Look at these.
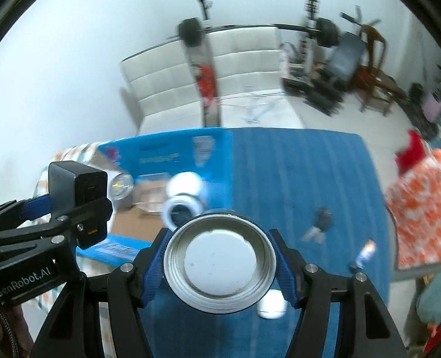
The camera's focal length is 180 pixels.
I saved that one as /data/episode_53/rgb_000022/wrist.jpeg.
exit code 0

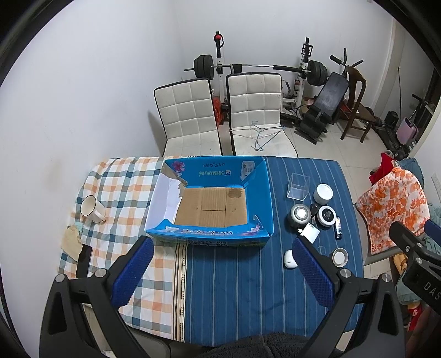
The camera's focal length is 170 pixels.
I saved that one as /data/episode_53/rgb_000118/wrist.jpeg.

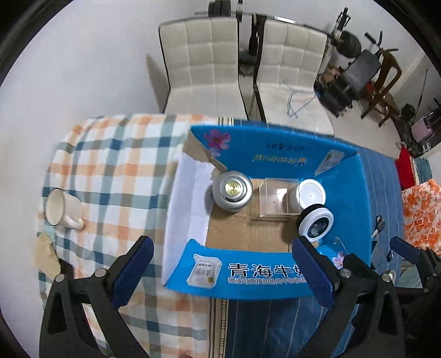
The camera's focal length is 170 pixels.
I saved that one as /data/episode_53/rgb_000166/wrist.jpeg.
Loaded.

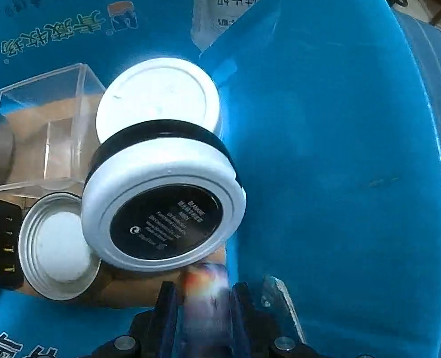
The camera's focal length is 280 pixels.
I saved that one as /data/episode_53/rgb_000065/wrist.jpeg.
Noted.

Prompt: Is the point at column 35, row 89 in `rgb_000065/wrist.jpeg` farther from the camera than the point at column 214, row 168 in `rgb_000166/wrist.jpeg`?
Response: no

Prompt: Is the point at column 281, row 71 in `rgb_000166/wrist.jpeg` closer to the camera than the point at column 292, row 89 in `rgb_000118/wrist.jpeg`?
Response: yes

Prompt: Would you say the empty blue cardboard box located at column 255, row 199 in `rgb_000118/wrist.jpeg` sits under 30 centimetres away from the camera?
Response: no

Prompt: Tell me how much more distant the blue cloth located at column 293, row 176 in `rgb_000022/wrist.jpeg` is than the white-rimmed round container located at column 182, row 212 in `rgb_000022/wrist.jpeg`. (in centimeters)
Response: 6.8

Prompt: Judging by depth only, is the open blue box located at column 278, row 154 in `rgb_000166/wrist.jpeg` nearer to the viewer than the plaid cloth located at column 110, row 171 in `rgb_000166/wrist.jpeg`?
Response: yes

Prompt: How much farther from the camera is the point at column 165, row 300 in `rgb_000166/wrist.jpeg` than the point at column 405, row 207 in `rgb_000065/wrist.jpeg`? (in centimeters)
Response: 20.5

